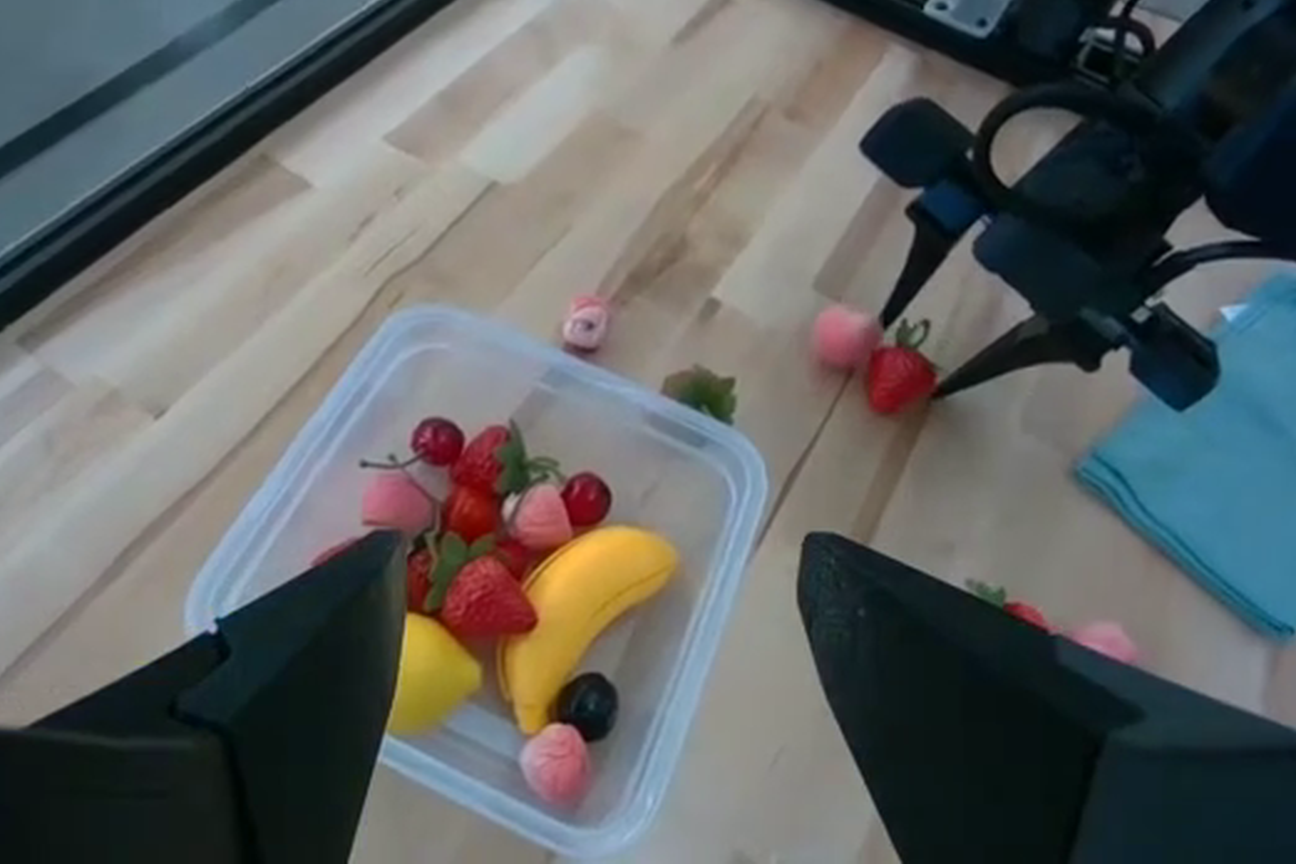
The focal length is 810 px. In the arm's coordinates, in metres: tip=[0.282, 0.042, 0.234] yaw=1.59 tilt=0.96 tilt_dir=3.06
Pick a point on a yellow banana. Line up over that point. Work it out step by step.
Yellow banana: pixel (587, 602)
Going straight down, the gripper lands at: (478, 818)
Error right in the image ≈ 0.047 m
Error up in the image ≈ 0.093 m
Image right, in the arm's axes = (cos(yaw), sin(yaw)) = (cos(1.59), sin(1.59)) = (-0.019, 1.000)
Image up, in the arm's axes = (-sin(yaw), cos(yaw)) = (-1.000, -0.019)
Move = error right × image right + error up × image up = 0.047 × (-0.019, 1.000) + 0.093 × (-1.000, -0.019) = (-0.094, 0.045) m
New position = tip + move = (0.282, 0.042) + (-0.094, 0.045) = (0.188, 0.087) m
Length of the move = √((-0.094)² + 0.045²) = 0.104 m
Already lined up (within 0.02 m)? 0.104 ≥ 0.02, so no
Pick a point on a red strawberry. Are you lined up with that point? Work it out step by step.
Red strawberry: pixel (900, 376)
Going straight down, the gripper lands at: (478, 818)
Error right in the image ≈ 0.234 m
Error up in the image ≈ 0.238 m
Image right, in the arm's axes = (cos(yaw), sin(yaw)) = (cos(1.59), sin(1.59)) = (-0.019, 1.000)
Image up, in the arm's axes = (-sin(yaw), cos(yaw)) = (-1.000, -0.019)
Move = error right × image right + error up × image up = 0.234 × (-0.019, 1.000) + 0.238 × (-1.000, -0.019) = (-0.242, 0.229) m
New position = tip + move = (0.282, 0.042) + (-0.242, 0.229) = (0.040, 0.271) m
Length of the move = √((-0.242)² + 0.229²) = 0.333 m
Lined up (within 0.02 m)? 0.333 ≥ 0.02, so no
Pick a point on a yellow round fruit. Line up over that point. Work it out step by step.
Yellow round fruit: pixel (433, 674)
Going straight down, the gripper lands at: (478, 818)
Error right in the image ≈ -0.019 m
Error up in the image ≈ 0.054 m
Image right, in the arm's axes = (cos(yaw), sin(yaw)) = (cos(1.59), sin(1.59)) = (-0.019, 1.000)
Image up, in the arm's axes = (-sin(yaw), cos(yaw)) = (-1.000, -0.019)
Move = error right × image right + error up × image up = -0.019 × (-0.019, 1.000) + 0.054 × (-1.000, -0.019) = (-0.054, -0.020) m
New position = tip + move = (0.282, 0.042) + (-0.054, -0.020) = (0.228, 0.022) m
Length of the move = √((-0.054)² + (-0.020)²) = 0.058 m
Already lined up (within 0.02 m)? 0.058 ≥ 0.02, so no
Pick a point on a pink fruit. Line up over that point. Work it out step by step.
Pink fruit: pixel (842, 338)
Going straight down, the gripper lands at: (478, 818)
Error right in the image ≈ 0.205 m
Error up in the image ≈ 0.262 m
Image right, in the arm's axes = (cos(yaw), sin(yaw)) = (cos(1.59), sin(1.59)) = (-0.019, 1.000)
Image up, in the arm's axes = (-sin(yaw), cos(yaw)) = (-1.000, -0.019)
Move = error right × image right + error up × image up = 0.205 × (-0.019, 1.000) + 0.262 × (-1.000, -0.019) = (-0.266, 0.200) m
New position = tip + move = (0.282, 0.042) + (-0.266, 0.200) = (0.016, 0.242) m
Length of the move = √((-0.266)² + 0.200²) = 0.333 m
Already lined up (within 0.02 m)? 0.333 ≥ 0.02, so no
